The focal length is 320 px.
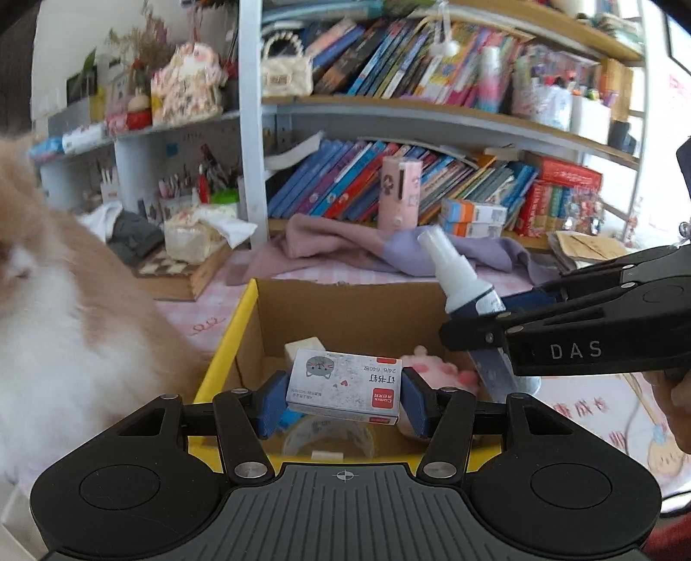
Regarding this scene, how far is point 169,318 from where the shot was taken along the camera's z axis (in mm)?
472

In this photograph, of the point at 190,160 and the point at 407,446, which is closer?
the point at 407,446

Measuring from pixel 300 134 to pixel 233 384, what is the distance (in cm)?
76.0

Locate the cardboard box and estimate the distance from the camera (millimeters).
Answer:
[224,345], 253 millimeters

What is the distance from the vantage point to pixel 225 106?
22.79 inches

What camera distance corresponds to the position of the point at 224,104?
569 millimetres

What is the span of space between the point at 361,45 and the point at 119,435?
0.735m

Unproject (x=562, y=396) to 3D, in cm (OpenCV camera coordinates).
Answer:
(28.6, 13.3, 34.4)

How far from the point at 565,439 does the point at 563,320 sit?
0.167ft

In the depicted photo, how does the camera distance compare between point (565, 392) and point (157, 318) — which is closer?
point (157, 318)

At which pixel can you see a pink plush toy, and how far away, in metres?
(436,373), 0.291 metres

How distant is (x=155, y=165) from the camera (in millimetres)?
802

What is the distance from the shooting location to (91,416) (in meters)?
0.198

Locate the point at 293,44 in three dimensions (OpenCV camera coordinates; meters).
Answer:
(-0.109, -0.511, 0.495)

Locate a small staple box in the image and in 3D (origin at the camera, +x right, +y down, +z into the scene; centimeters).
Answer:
[343,386], at (-0.2, 4.0, 14.3)

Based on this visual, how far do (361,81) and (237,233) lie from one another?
16.51 inches

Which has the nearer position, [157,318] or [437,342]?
[157,318]

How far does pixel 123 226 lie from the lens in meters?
0.602

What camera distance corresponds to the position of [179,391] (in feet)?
0.941

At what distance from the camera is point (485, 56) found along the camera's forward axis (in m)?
0.497
